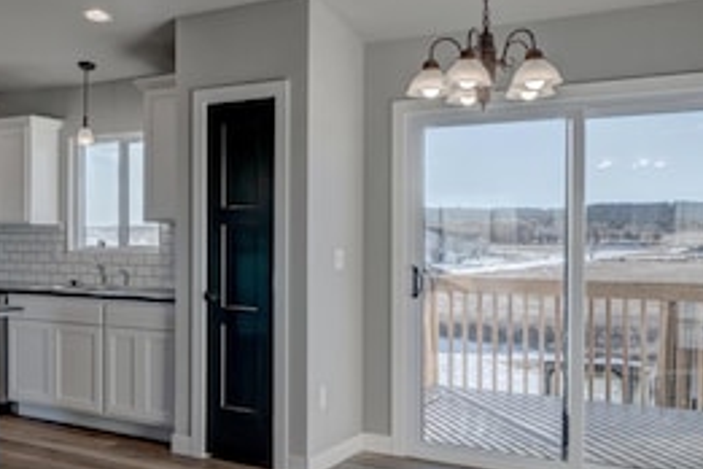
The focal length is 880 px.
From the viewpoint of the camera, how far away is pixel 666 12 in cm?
480

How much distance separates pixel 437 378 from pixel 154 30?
2744mm

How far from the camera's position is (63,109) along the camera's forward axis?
21.8 ft

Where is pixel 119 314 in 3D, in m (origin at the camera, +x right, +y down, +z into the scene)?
(-1.52, 0.52, 5.60)

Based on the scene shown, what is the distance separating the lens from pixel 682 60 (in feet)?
15.6

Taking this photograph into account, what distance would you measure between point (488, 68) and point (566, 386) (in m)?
2.62

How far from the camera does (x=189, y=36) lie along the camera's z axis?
5.16 meters

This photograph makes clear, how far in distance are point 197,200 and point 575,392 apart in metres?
2.31

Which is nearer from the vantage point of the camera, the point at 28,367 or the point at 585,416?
the point at 585,416

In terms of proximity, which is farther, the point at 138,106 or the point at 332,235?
the point at 138,106

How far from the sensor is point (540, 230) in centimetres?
512

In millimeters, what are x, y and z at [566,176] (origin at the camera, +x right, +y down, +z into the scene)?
(1116, -313, 5062)

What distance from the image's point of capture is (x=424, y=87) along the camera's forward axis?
3.03 metres

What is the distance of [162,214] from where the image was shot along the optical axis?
554cm

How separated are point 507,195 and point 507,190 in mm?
30

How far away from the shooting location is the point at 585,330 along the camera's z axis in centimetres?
503

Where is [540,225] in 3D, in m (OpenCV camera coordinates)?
(0.99, -0.05, 5.12)

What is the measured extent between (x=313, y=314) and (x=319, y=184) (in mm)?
713

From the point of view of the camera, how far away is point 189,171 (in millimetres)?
5129

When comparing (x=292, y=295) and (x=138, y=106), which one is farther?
(x=138, y=106)

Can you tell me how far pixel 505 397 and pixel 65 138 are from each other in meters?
3.74
